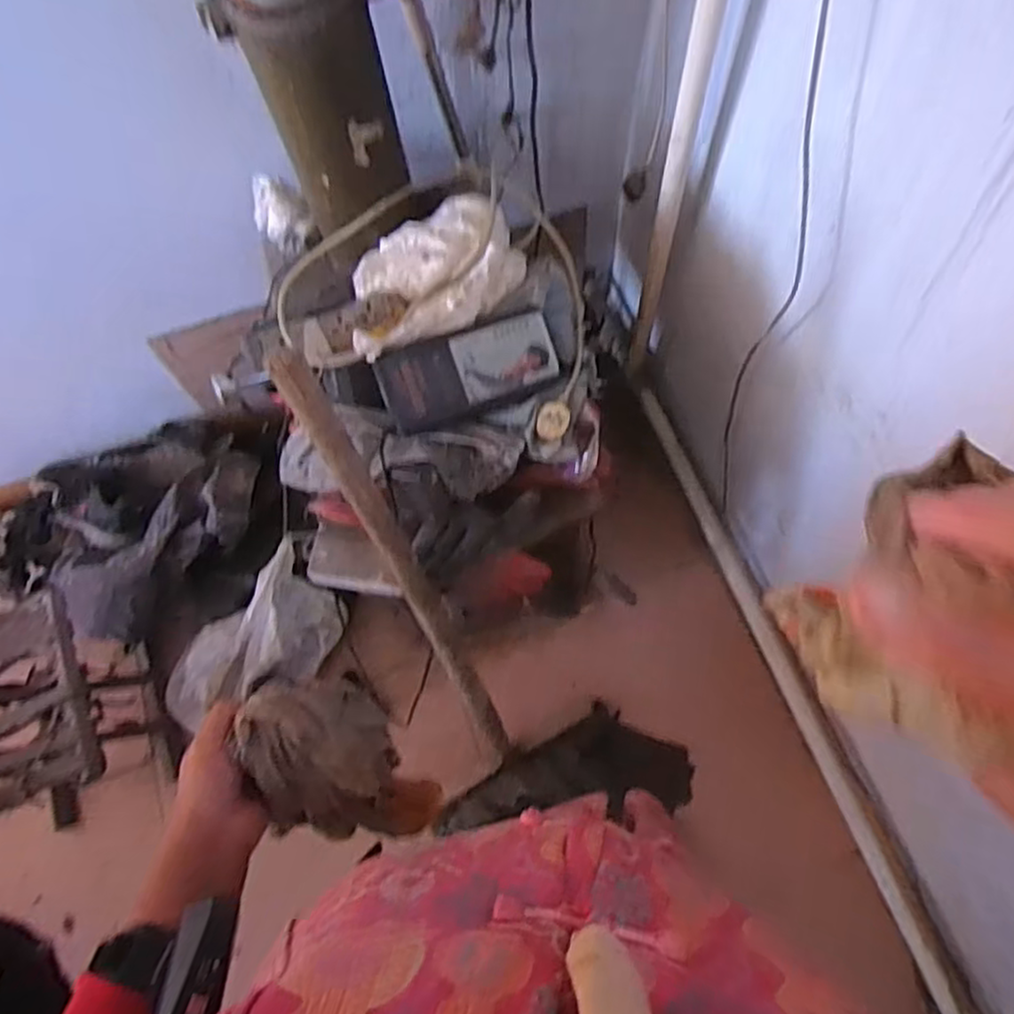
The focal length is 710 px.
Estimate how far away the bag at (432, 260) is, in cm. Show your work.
Edge pixels: (354, 350), (524, 253)
True size ≈ 24.6 cm
Size in the image = √((524 - 354)² + (350 - 253)²) = 196 px
Distance from the camera = focal length · true size / size in the image = 710 · 24.6 / 196 = 89.1 cm
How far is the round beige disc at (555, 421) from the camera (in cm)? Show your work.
Edge pixels: (552, 400), (552, 442)
True size ≈ 5.0 cm
Size in the image = 442 - 400 = 42 px
Distance from the camera = focal length · true size / size in the image = 710 · 5.0 / 42 = 84.5 cm
